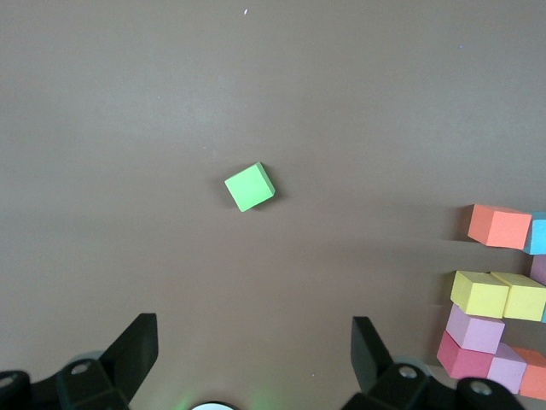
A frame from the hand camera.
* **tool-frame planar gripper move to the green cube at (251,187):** 3.0 cm left and 6.3 cm up.
